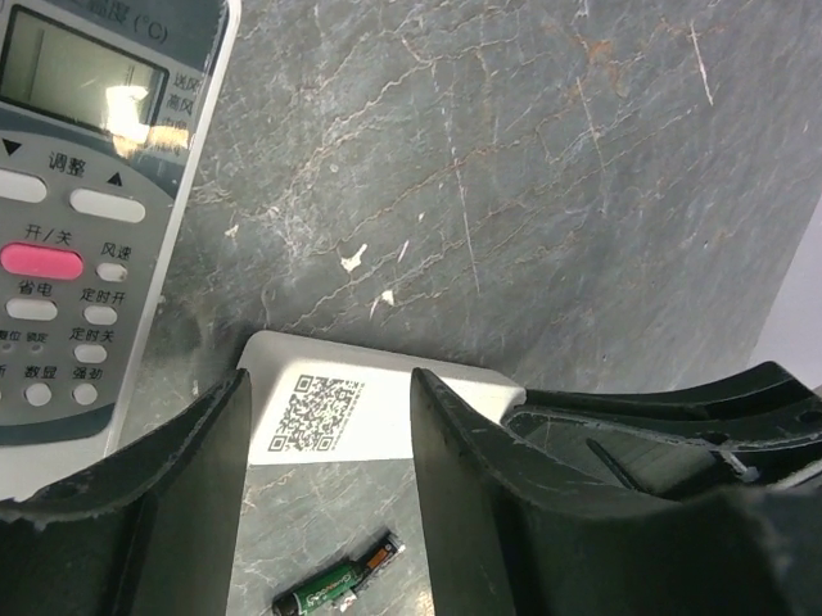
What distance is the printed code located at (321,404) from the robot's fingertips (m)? 0.020 m
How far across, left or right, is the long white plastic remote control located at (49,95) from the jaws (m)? left by 0.048 m
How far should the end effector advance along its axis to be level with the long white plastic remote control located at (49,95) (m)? 0.009 m
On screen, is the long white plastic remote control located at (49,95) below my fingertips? no
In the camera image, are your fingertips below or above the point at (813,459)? above
